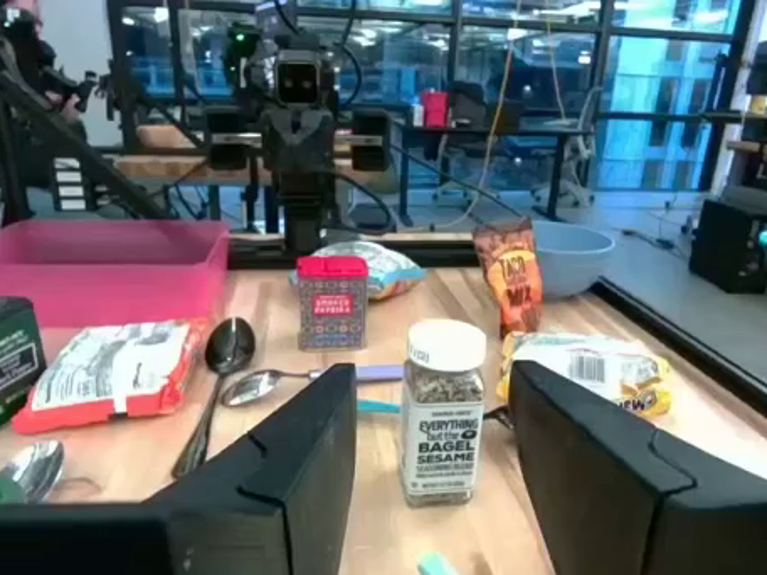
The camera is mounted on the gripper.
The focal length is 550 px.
- How much do the fingers need to go left or right to get in line with the spice jar at pixel 446,347?
- 1.9 centimetres to the right
- Can you tell how far the spice jar at pixel 446,347 is from the camera?
- approximately 30.4 centimetres
